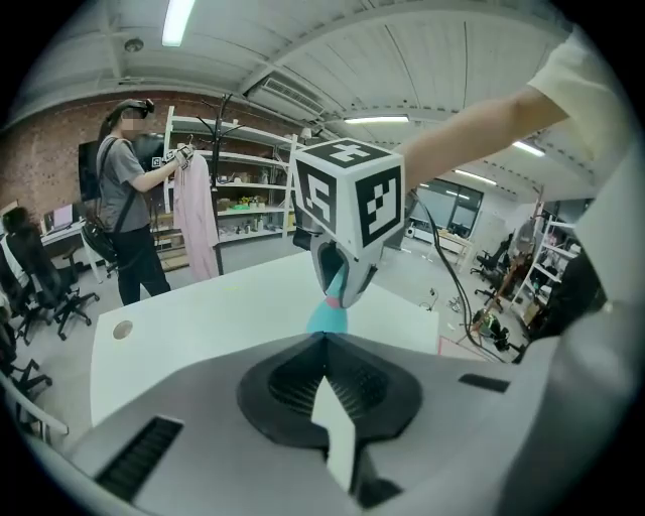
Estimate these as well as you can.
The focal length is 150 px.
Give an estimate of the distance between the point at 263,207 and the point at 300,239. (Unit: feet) 4.6
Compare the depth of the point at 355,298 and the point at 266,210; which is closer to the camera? point at 355,298
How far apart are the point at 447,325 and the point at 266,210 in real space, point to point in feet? 11.1
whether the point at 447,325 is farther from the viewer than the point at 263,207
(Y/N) N
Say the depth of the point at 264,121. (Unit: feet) 7.7
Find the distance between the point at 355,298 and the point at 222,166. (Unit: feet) 9.9
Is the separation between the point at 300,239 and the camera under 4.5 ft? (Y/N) N
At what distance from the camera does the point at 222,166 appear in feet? 6.9
